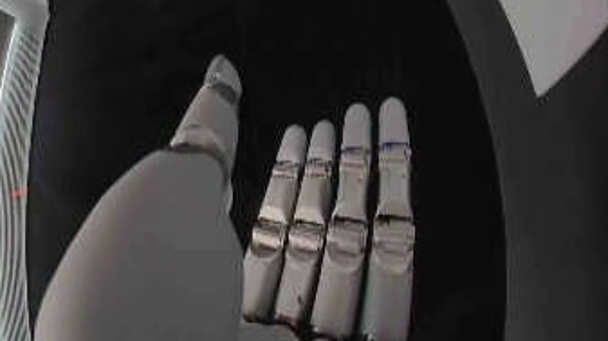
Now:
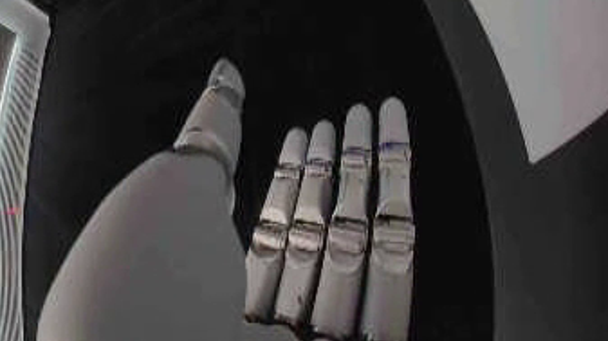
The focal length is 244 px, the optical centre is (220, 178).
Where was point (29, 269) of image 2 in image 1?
[33, 252]
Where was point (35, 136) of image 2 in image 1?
[36, 119]
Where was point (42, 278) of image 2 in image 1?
[45, 262]
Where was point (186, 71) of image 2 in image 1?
[187, 47]
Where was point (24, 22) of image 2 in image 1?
[23, 6]
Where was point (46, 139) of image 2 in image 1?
[47, 122]
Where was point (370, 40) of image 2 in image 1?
[371, 14]
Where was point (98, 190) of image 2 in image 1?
[99, 169]
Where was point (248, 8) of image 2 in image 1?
out of view
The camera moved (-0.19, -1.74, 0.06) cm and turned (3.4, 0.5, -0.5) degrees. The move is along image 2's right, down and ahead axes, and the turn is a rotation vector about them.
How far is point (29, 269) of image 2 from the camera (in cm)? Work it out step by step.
Same point in image 1: (33, 252)
Lens distortion: too large to triangulate
Estimated depth ≈ 101.7 cm
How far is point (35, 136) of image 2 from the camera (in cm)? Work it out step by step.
Same point in image 1: (36, 119)
Lens distortion: too large to triangulate
Estimated depth ≈ 114.2 cm
